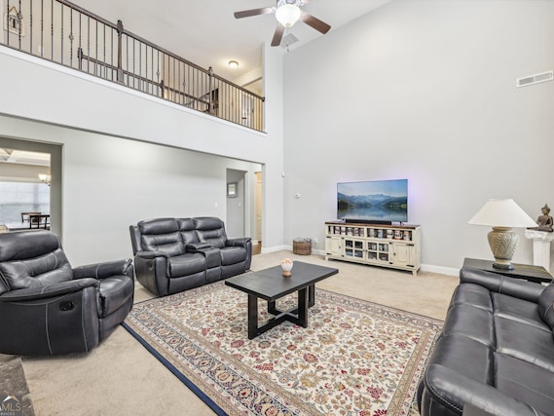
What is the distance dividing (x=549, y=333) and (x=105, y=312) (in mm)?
3153

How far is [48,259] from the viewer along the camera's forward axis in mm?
2453

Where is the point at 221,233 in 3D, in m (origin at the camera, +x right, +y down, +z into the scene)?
(-1.01, 0.46, 4.67)

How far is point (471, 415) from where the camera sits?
86cm

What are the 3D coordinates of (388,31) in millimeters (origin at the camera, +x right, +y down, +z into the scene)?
(2091, -3308, 4911)

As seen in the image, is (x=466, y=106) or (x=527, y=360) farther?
(x=466, y=106)

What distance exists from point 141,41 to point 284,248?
491cm

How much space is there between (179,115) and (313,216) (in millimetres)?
3449

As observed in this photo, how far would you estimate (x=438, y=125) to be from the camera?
4.39 meters

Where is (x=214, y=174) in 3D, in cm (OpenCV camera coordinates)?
(-150, -79, 615)

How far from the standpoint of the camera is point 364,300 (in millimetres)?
3156

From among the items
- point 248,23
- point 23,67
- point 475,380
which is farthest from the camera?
point 248,23

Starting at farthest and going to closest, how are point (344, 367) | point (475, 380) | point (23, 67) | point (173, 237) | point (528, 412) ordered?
point (173, 237), point (23, 67), point (344, 367), point (475, 380), point (528, 412)

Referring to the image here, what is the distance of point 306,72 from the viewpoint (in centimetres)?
611

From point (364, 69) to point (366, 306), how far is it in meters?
4.54

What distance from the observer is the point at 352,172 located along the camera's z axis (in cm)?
534

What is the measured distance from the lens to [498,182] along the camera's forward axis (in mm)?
3895

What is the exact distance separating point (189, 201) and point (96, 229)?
71.4 inches

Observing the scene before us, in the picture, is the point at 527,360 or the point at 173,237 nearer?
the point at 527,360

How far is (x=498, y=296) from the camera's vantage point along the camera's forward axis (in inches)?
82.8

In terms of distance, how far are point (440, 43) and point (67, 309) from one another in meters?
6.08

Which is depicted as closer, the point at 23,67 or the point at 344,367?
the point at 344,367

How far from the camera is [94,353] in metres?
2.05
